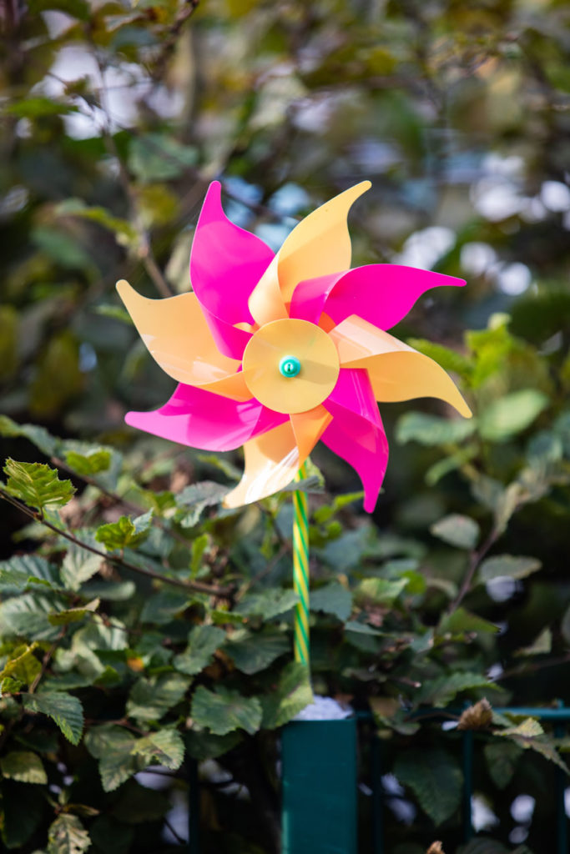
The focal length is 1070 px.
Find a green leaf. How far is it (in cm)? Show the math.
Location: (432, 429)
Edges: (395, 429), (474, 429)
Size in the image = 474 − 395 = 79 px
True size ≈ 7.1 cm
Depth = focal length × true size ÷ size in the image = 1070 × 7.1 ÷ 79 = 96.2 cm
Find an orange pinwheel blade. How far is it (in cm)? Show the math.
Location: (307, 254)
Edges: (255, 319), (368, 181)
Size in the image = √((368 − 255)² + (319 − 181)²) = 178 px
True size ≈ 11.9 cm
Depth = focal length × true size ÷ size in the image = 1070 × 11.9 ÷ 178 = 71.5 cm
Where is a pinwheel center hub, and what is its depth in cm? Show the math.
Location: (290, 365)
Edges: (244, 354), (337, 376)
Size in the image = √((337 − 244)² + (376 − 354)²) = 96 px
True size ≈ 6.3 cm
Depth = focal length × true size ÷ size in the image = 1070 × 6.3 ÷ 96 = 70.2 cm
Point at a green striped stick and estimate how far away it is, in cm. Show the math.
Location: (300, 570)
Edges: (301, 663), (304, 463)
Size in the image = √((304 − 301)² + (663 − 463)²) = 200 px
True size ≈ 13.9 cm
Depth = focal length × true size ÷ size in the image = 1070 × 13.9 ÷ 200 = 74.4 cm
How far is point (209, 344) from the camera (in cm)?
74.3
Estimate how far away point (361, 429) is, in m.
0.72
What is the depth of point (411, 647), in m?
0.76
